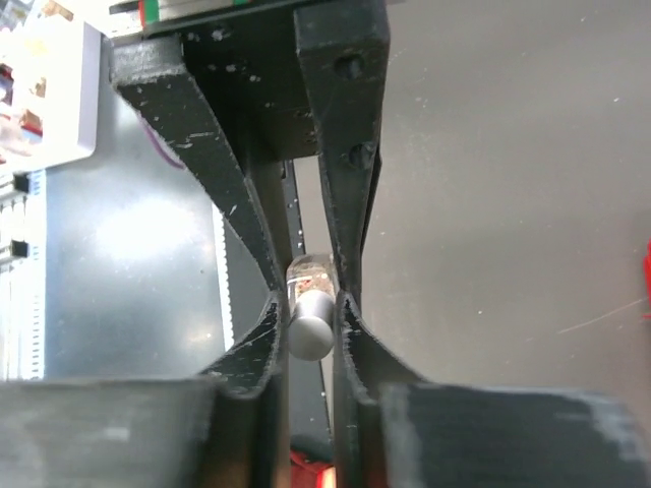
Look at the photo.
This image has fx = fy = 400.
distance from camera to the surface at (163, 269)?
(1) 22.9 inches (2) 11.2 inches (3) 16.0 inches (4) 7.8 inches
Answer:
1
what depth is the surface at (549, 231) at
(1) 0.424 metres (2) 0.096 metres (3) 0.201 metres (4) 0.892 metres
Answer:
1
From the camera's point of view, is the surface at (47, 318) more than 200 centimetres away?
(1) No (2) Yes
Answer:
1
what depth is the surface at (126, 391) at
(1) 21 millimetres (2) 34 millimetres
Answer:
2
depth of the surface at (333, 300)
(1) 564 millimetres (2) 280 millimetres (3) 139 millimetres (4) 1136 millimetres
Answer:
3
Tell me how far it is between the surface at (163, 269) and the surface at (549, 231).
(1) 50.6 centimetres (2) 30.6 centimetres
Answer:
1
